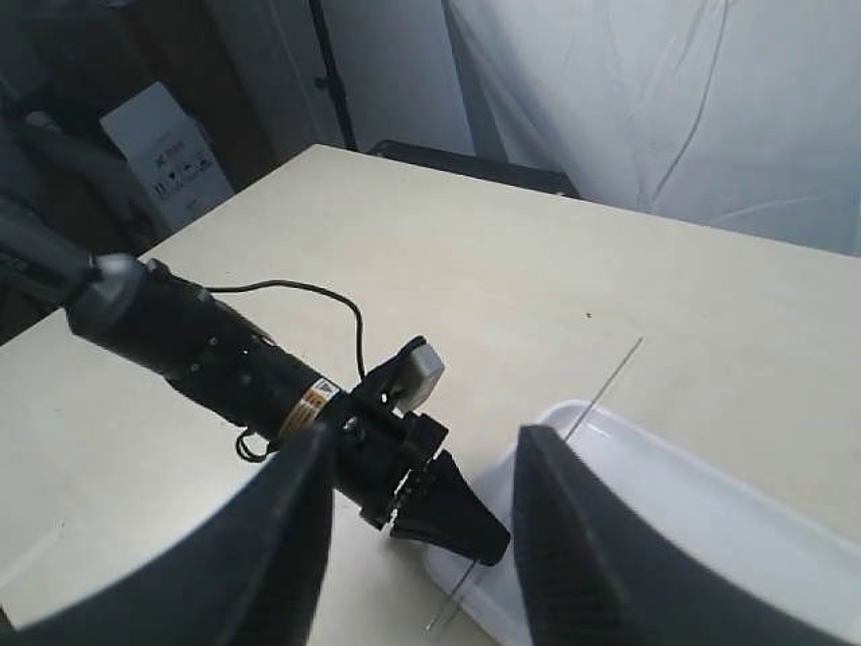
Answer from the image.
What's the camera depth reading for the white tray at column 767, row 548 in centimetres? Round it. 44
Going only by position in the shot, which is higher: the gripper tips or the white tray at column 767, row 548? the gripper tips
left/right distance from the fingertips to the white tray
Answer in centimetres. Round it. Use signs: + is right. 23
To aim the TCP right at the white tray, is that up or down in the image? down
